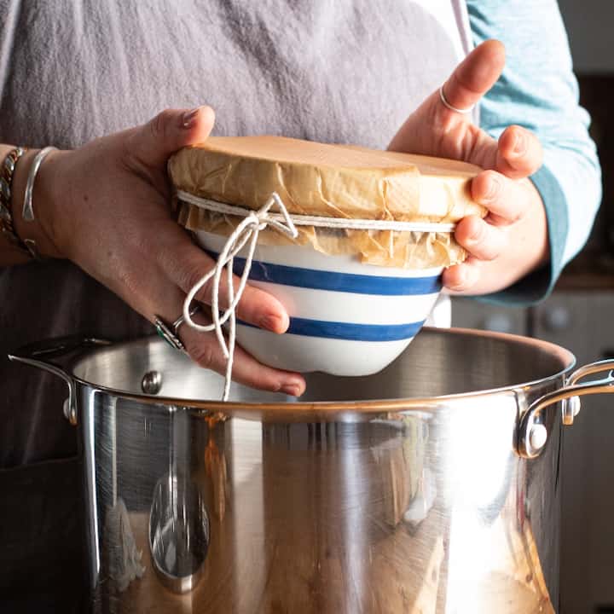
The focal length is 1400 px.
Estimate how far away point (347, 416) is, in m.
0.649
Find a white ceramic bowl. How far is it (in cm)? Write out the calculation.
Position in the image: (333, 308)
Edge pixels: (200, 245), (422, 323)
Size in pixels = √((422 - 200)² + (323 - 245)²) = 235 px
Physical size ≈ 12.1 cm
Distance = focal length × physical size / size in pixels = 1400 × 12.1 / 235 = 72.1 cm
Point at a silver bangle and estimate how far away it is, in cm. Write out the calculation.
Position in the image: (31, 182)
Edge pixels: (24, 219), (44, 147)
Size in pixels = √((44 - 24)² + (219 - 147)²) = 75 px
Physical size ≈ 4.3 cm
Distance = focal length × physical size / size in pixels = 1400 × 4.3 / 75 = 80.3 cm
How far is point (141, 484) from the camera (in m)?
0.689
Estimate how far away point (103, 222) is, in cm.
77.2
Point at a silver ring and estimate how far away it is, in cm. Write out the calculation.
Position in the image: (172, 329)
Edge pixels: (164, 339), (195, 305)
Size in pixels = √((195 - 164)² + (339 - 305)²) = 46 px
Physical size ≈ 2.6 cm
Distance = focal length × physical size / size in pixels = 1400 × 2.6 / 46 = 79.1 cm
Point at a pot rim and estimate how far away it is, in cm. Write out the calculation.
Position in the image: (343, 405)
Edge pixels: (77, 381), (575, 364)
Size in pixels = √((575 - 77)² + (381 - 364)²) = 498 px
Physical size ≈ 23.1 cm
Distance = focal length × physical size / size in pixels = 1400 × 23.1 / 498 = 64.9 cm
